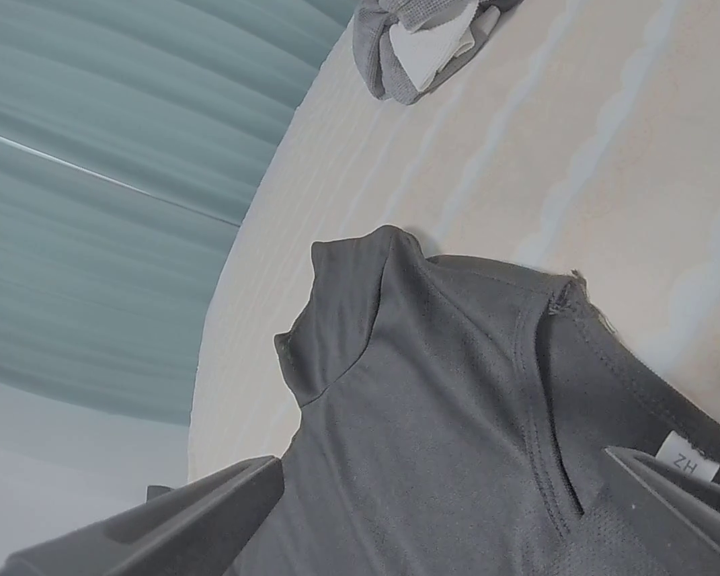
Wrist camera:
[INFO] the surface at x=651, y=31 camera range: 4 in
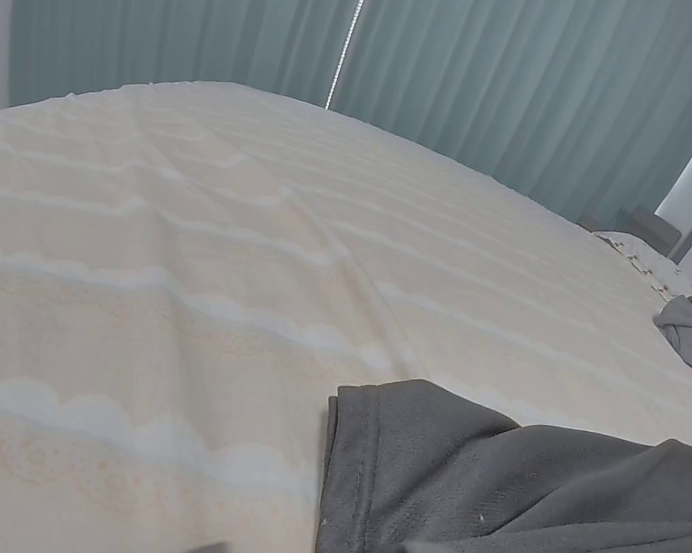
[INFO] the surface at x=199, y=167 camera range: 13 in
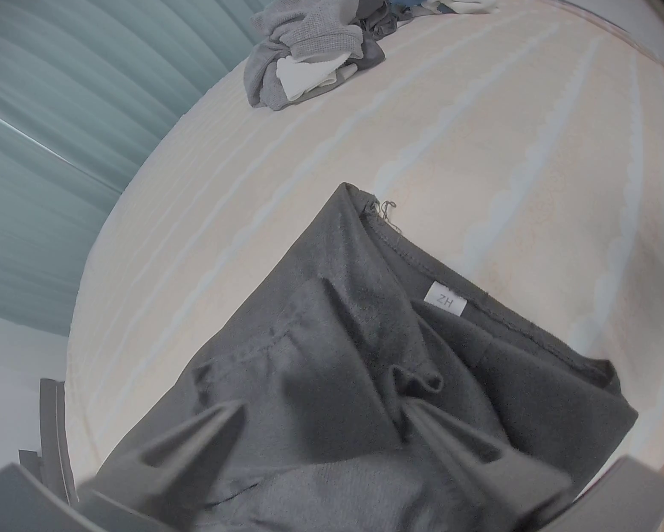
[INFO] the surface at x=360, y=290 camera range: 5 in
